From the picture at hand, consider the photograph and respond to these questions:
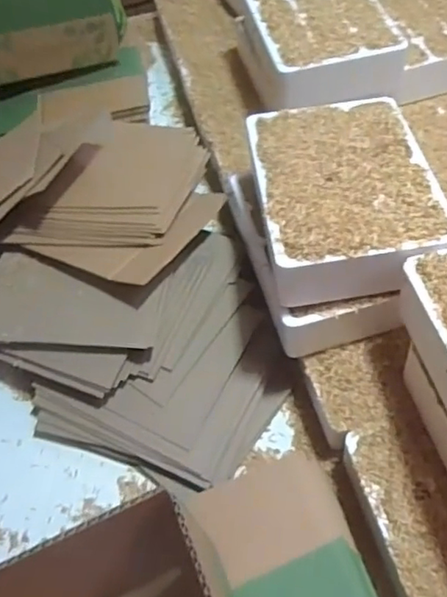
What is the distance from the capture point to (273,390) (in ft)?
2.31

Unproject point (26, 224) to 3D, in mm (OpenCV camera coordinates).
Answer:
(-268, -104, 805)

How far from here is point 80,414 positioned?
70.8 cm

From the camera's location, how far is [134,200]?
924 mm

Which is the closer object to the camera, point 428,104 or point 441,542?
point 441,542

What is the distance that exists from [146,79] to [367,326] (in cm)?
73.1

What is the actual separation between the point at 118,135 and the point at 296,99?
0.30 meters

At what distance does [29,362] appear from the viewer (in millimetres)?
730

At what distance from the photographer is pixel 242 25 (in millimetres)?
945

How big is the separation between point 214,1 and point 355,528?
1.02 meters

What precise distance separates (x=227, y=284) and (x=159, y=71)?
630 mm

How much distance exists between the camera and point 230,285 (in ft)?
2.38

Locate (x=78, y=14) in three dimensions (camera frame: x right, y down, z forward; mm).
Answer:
(-250, -491, 974)

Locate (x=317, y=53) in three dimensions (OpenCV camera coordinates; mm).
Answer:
(131, -340, 760)

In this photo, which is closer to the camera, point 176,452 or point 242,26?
point 176,452

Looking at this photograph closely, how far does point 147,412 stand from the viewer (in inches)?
26.83

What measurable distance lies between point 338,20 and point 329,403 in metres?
0.55

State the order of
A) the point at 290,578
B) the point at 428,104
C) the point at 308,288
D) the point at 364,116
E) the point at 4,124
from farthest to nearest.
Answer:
1. the point at 4,124
2. the point at 428,104
3. the point at 364,116
4. the point at 308,288
5. the point at 290,578

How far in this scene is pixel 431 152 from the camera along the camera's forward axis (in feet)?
2.67

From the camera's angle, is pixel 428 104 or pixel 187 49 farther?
pixel 187 49

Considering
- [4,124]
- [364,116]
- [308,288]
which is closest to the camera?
[308,288]

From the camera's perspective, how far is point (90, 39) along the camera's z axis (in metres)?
1.01

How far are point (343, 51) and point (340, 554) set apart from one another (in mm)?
618
